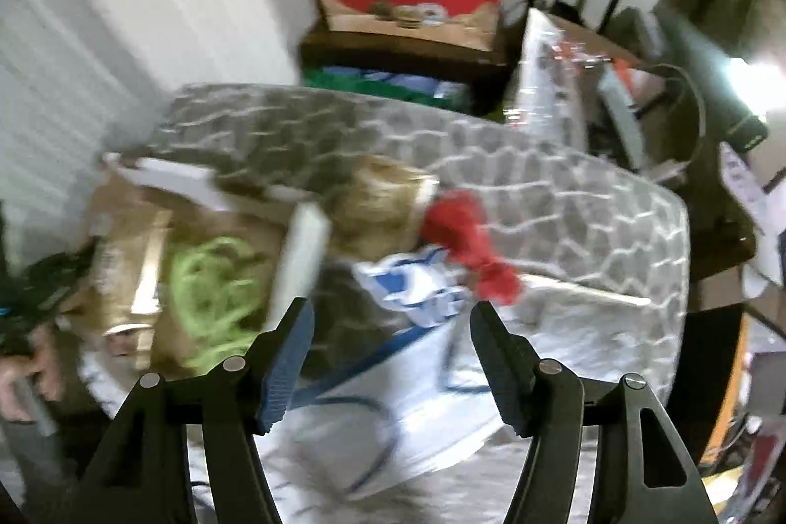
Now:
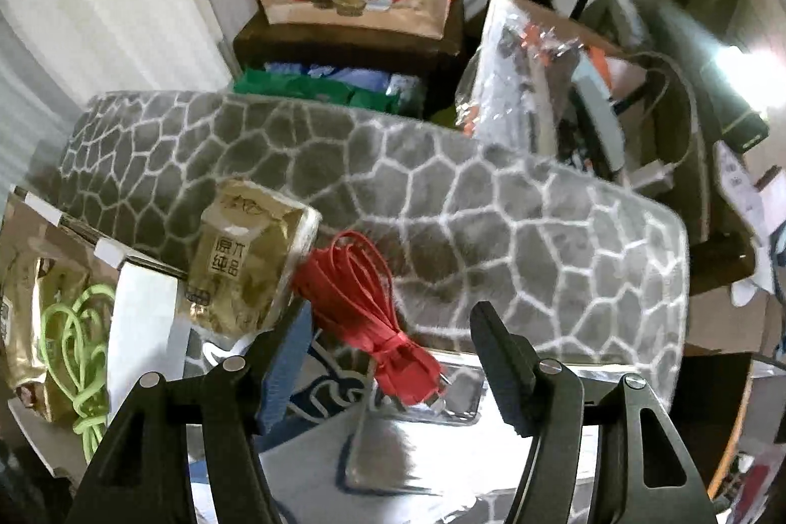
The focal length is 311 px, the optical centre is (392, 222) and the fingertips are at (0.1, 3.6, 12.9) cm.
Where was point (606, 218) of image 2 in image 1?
[622, 194]
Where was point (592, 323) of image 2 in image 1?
[614, 266]
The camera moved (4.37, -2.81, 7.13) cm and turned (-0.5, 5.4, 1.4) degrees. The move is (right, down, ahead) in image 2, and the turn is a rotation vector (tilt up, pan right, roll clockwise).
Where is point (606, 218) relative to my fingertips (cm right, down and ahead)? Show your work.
Same point in image 1: (622, 194)
Lens distortion: too large to triangulate
Depth ≈ 16.2 cm
Right of the camera ≈ 13.5 cm
Down from the camera ≈ -0.3 cm
From the fingertips = (right, down, depth) − fingertips = (13.5, -0.3, 16.2) − (0.1, 3.6, 12.9) = (13.4, -3.9, 3.3) cm
Is that point where the fingertips would close? no
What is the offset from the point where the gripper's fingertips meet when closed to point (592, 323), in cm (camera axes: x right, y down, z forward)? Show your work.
Same point in image 1: (614, 266)
Lens distortion: too large to triangulate
Depth ≈ 14.3 cm
Right of the camera ≈ 11.3 cm
Down from the camera ≈ 5.8 cm
From the fingertips = (right, down, depth) − fingertips = (11.3, 5.8, 14.3) − (0.1, 3.6, 12.9) = (11.2, 2.2, 1.4) cm
Is that point where the fingertips would close? no
